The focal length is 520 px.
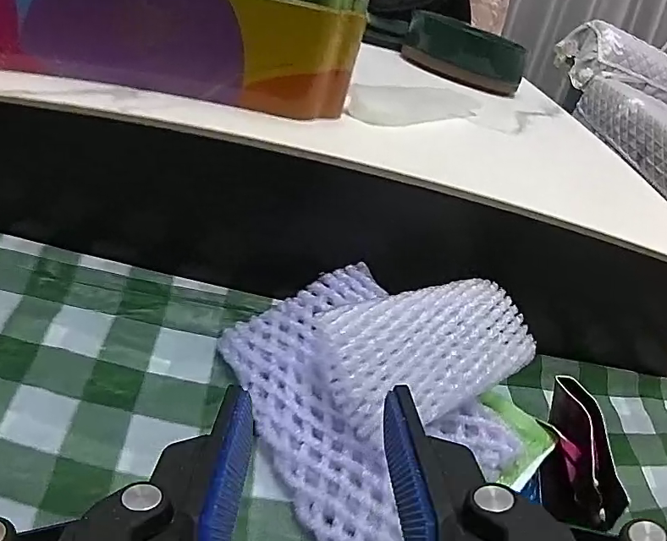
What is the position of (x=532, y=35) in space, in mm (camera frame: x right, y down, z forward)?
(839, -981, 1914)

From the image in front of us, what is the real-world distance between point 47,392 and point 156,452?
0.201 ft

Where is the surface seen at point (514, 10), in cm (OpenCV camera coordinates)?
(74.8, -106.7, 186.3)

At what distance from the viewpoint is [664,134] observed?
1058 mm

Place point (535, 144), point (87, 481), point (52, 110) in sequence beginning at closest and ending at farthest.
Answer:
point (87, 481) < point (52, 110) < point (535, 144)

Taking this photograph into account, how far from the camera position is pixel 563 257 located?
0.281m

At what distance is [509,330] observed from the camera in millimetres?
223

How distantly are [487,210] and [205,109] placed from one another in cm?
16.0

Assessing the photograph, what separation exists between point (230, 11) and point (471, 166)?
0.531 ft

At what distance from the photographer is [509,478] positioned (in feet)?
0.688

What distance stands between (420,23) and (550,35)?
176.7 cm

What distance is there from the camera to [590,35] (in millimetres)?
1473

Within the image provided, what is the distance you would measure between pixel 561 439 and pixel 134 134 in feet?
0.863

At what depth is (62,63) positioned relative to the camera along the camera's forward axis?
10.30 inches

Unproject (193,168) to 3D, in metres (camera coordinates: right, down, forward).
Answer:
(-0.072, -0.053, 0.258)

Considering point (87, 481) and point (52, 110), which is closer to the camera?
point (87, 481)

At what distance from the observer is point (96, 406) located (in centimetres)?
21.7

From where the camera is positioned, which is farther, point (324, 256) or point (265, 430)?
point (324, 256)

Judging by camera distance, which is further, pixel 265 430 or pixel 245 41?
pixel 245 41

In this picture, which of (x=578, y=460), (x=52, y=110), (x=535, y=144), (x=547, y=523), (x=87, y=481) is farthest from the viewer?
(x=535, y=144)

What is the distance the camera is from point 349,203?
0.877ft

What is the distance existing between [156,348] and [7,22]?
21.9cm

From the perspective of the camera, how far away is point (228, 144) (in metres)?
0.251
